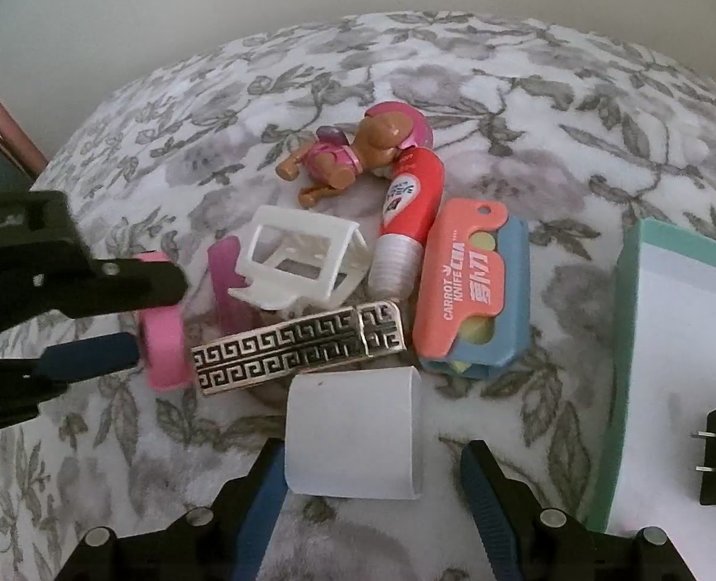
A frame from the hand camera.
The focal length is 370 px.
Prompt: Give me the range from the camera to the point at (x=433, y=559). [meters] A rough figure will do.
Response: It's about 0.10 meters away.

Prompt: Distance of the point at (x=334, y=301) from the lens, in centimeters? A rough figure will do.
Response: Maybe 15 centimeters.

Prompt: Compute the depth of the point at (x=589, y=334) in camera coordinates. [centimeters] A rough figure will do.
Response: Maybe 12 centimeters.

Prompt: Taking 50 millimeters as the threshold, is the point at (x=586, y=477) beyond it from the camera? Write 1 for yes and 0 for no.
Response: 1

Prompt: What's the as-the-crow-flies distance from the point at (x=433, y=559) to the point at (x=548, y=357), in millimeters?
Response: 86 millimeters

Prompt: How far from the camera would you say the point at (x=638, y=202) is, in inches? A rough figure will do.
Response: About 6 inches.

